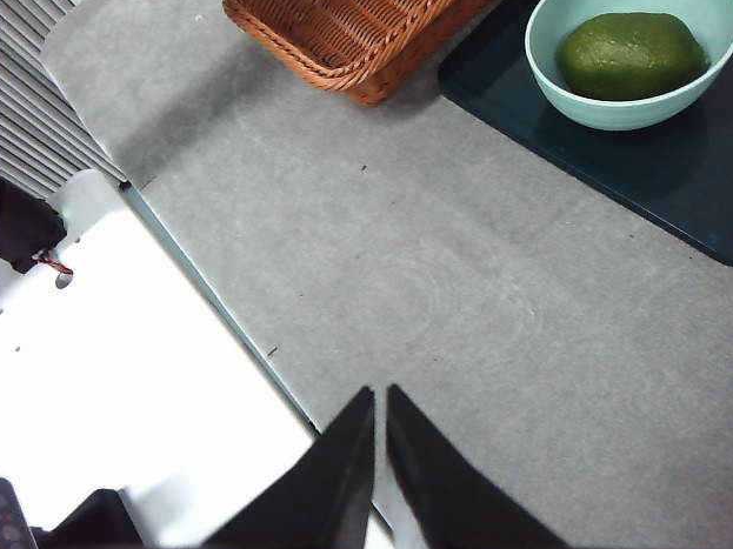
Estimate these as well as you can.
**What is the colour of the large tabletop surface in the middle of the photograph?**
Grey

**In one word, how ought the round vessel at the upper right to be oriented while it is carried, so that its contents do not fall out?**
Upright

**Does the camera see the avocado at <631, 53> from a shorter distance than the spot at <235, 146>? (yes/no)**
yes

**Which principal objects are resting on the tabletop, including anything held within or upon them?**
Wicker basket, bowl, green fruit, dark tray

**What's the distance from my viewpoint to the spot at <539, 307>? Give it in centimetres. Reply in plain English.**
Approximately 33 centimeters.

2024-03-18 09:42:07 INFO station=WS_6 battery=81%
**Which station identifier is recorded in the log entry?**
WS_6

